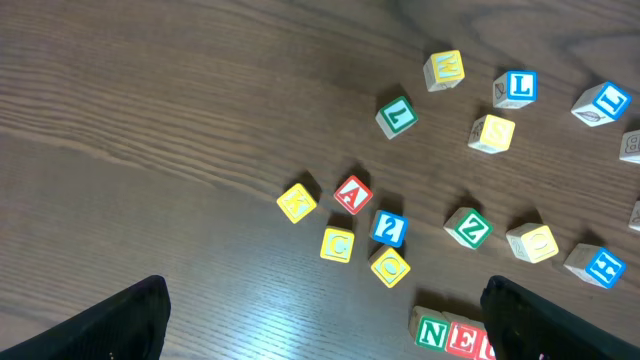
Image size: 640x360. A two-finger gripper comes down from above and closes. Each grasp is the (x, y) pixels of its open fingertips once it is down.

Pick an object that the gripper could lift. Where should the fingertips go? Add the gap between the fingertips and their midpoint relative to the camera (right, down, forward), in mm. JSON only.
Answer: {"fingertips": [[411, 85], [468, 64]], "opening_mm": 66, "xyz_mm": [128, -115, 354]}

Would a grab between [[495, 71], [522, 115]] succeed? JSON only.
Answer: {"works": true}

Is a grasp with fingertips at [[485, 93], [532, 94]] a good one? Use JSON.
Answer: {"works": true}

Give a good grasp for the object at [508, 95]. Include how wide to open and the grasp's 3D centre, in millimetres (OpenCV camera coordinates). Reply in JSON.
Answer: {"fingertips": [[479, 93], [538, 95]], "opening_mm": 65, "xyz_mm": [203, -93, 351]}

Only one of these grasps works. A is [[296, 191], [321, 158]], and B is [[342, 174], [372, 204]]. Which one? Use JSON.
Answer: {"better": "B", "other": "misses"}

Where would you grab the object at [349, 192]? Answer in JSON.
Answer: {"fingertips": [[334, 212], [368, 177]]}

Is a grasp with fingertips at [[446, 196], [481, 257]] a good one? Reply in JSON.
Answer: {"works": true}

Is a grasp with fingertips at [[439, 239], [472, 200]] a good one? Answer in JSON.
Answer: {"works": true}

